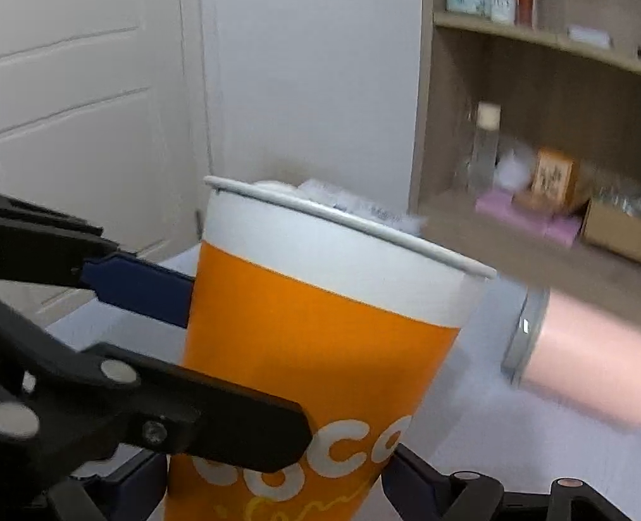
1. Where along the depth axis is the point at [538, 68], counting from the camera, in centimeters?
76.6 centimeters
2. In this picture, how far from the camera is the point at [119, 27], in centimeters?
107.7 centimeters
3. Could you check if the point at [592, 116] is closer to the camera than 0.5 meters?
No
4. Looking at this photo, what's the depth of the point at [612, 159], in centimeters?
74.1 centimeters
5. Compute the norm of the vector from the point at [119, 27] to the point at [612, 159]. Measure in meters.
1.189 meters
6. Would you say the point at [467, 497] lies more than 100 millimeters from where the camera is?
No
